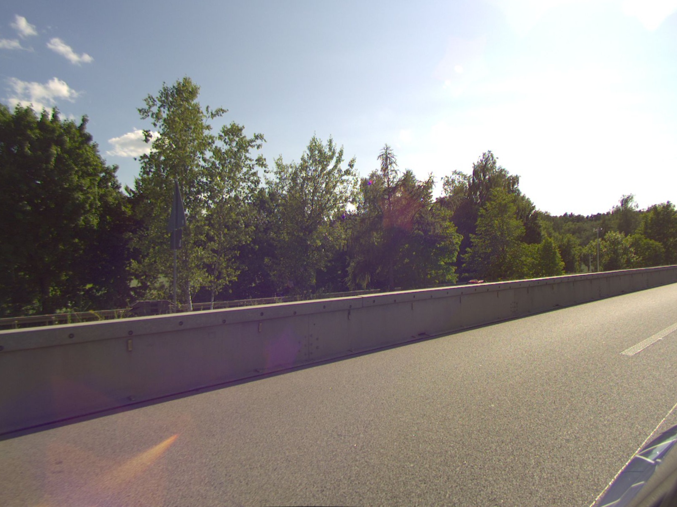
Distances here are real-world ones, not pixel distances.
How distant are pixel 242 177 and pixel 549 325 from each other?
9423mm

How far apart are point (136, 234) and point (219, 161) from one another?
3347 mm

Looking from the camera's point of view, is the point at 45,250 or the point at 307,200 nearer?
the point at 307,200

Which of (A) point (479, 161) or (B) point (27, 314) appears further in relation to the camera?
(A) point (479, 161)

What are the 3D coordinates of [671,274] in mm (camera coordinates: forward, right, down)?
(20386, 15298, 923)

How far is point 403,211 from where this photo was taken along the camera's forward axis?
17.6 m

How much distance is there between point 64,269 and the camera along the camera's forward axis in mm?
24839

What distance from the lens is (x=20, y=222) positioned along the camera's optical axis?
21.8 meters

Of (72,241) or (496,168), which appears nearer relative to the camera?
(72,241)

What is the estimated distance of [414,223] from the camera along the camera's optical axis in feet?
57.1

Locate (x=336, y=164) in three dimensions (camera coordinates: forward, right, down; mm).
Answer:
(14478, -78, -2957)

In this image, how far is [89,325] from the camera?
774 cm

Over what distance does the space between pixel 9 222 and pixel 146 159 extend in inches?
623

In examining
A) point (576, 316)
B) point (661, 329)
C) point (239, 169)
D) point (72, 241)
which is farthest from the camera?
point (72, 241)

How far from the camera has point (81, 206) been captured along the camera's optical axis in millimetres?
22581

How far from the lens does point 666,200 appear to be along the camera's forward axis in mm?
49850

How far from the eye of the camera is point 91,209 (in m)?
25.5

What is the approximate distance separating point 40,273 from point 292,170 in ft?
72.4

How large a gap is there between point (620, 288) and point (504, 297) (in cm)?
826

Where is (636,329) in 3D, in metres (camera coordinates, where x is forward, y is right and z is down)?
(8.19, 5.51, 1.35)

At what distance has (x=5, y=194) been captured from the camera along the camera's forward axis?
21595 mm

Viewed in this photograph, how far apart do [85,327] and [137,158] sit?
225 inches

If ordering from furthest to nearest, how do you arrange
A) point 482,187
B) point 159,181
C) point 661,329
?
point 482,187 > point 159,181 > point 661,329
